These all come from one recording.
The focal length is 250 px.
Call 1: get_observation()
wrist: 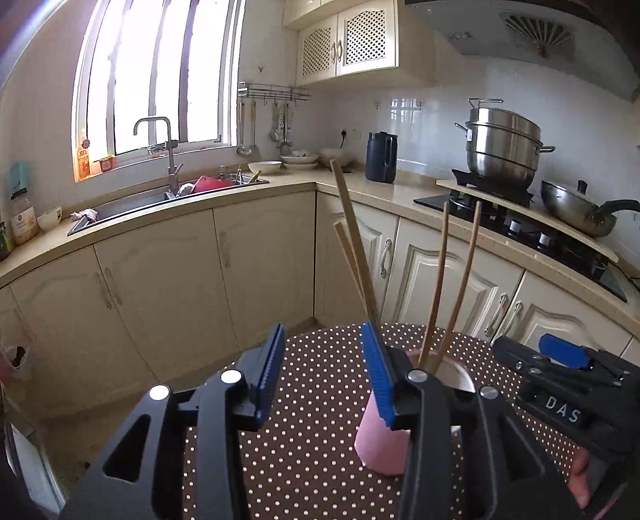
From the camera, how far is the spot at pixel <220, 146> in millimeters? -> 1227 mm
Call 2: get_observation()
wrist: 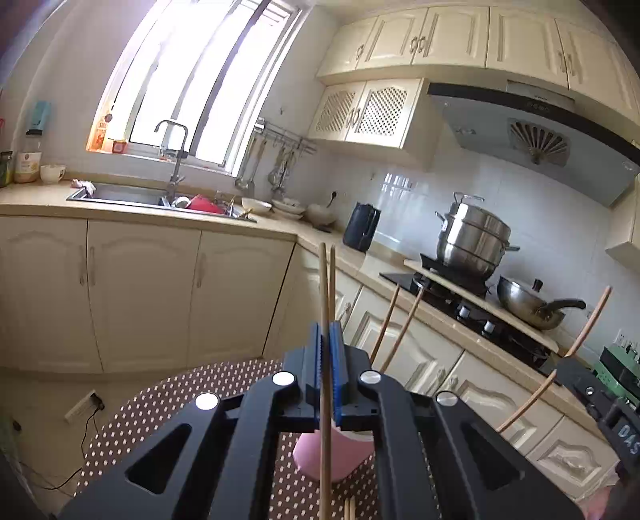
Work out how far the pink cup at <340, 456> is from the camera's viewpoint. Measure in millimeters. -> 196 mm
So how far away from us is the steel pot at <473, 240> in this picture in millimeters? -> 763 mm
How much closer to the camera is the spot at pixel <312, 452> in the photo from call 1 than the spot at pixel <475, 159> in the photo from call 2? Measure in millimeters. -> 852 mm
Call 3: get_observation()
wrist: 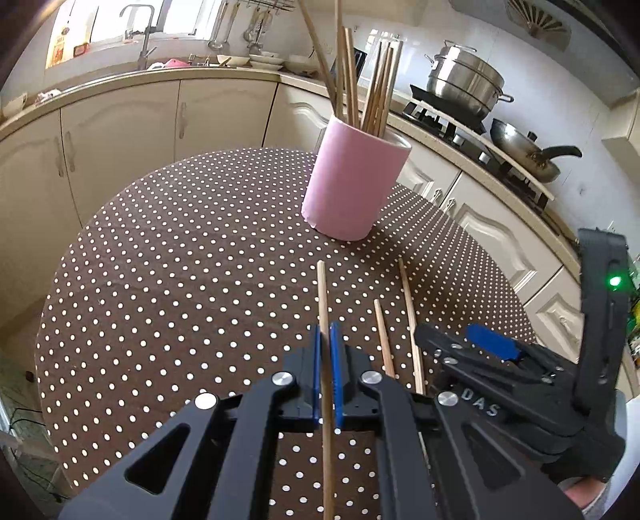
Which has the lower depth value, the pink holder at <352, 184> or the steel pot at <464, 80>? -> the pink holder
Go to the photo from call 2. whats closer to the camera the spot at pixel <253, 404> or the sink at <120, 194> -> the spot at pixel <253, 404>
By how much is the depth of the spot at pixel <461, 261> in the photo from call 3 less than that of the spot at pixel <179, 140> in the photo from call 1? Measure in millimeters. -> 774 mm
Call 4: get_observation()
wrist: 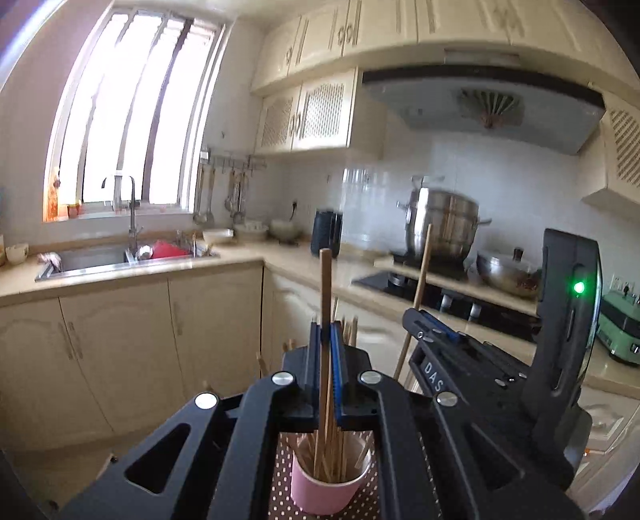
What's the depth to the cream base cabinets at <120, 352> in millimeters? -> 629 mm
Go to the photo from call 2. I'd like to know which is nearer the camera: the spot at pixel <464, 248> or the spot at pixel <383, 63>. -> the spot at pixel <464, 248>
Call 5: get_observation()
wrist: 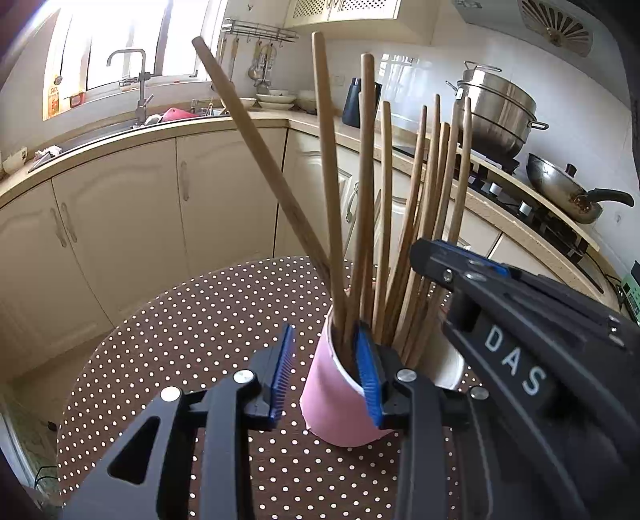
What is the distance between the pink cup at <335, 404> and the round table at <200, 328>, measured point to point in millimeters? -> 166 mm
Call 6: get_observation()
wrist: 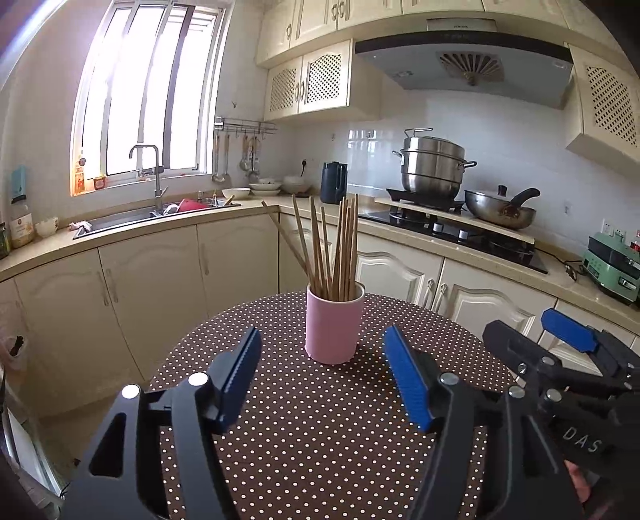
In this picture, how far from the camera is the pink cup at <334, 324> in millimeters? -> 330 mm
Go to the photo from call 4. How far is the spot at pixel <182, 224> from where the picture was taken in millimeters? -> 1247 mm
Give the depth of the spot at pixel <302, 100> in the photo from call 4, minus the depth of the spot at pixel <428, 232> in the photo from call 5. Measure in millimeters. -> 1041 mm
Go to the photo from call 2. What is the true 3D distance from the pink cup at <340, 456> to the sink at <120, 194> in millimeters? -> 1341 mm
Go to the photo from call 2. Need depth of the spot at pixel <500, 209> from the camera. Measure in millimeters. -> 973 mm
